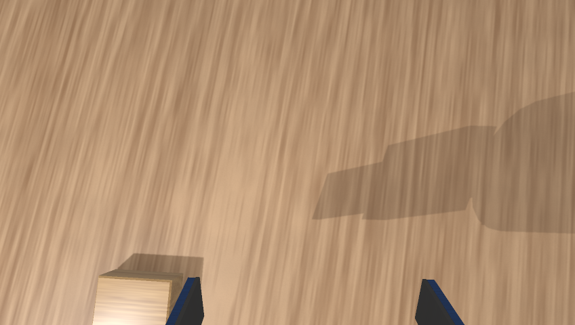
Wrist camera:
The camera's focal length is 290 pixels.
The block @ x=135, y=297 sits 18.9cm from the camera.
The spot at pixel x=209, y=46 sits 23.3cm from the camera.
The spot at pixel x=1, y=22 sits 24.4cm from the camera.
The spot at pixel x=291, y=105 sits 22.4cm from the camera.
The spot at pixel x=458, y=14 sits 22.8cm from the camera.
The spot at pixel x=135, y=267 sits 21.2cm from the camera.
